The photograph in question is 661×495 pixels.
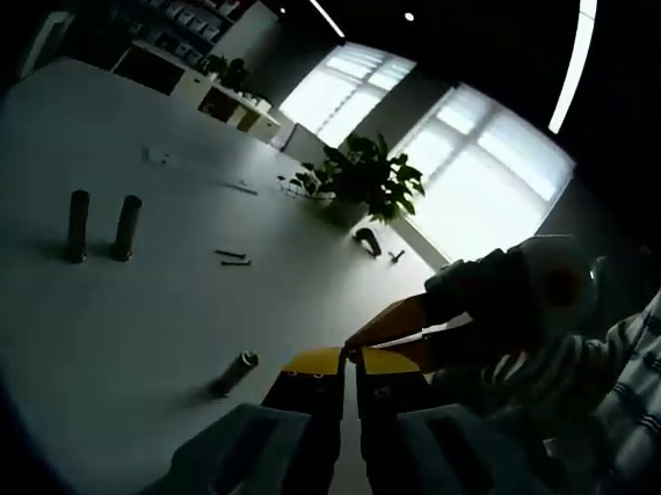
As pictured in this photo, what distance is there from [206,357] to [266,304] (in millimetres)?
125

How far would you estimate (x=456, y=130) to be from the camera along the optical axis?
2.284m

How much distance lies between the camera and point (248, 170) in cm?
65.9

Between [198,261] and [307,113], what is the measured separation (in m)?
3.895

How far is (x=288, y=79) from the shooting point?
153.32 inches

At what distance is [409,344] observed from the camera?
0.405 feet

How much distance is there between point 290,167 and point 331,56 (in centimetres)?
387.9

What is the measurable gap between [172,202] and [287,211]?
0.344 metres

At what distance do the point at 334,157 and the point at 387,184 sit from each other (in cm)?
21.9

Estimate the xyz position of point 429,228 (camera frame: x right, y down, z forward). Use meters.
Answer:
(1.024, -0.189, 2.387)

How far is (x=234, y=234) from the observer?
14.86 inches

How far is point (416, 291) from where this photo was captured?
3.014 ft

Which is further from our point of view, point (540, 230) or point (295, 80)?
point (295, 80)

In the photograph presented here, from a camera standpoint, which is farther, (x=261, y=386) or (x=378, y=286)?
(x=378, y=286)

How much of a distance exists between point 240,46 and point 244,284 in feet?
18.304

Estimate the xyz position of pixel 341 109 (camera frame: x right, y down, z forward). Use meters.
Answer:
(0.136, -2.016, 3.183)

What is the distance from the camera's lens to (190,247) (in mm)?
280

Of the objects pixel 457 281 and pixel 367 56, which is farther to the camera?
pixel 367 56

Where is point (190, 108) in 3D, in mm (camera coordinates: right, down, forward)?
(-555, -530, 726)

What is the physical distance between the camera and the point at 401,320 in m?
0.127

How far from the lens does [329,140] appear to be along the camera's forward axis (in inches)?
126.85

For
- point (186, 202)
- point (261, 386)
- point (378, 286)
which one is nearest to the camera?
point (261, 386)

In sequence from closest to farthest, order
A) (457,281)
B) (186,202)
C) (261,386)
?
(457,281), (261,386), (186,202)
